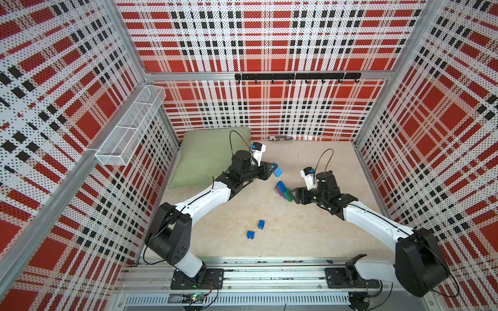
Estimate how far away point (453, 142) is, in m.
0.656
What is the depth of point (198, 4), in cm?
71.5
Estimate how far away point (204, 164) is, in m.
0.966
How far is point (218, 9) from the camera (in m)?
0.730
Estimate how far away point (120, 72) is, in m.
0.778
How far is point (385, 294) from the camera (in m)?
0.702
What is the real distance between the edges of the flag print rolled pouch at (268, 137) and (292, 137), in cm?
15.6
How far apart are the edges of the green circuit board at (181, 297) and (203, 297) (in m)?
0.103
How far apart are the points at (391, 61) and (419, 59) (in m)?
0.113
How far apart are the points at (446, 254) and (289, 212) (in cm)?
59.0
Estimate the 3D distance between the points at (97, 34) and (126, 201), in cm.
63.7
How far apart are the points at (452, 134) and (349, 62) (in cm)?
49.9
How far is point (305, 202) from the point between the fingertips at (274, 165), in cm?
19.9
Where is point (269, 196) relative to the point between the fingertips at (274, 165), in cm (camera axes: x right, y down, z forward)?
-1.6, 16.6, 16.2
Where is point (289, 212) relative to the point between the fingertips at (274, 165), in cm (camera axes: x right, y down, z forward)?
8.1, 23.2, 10.4
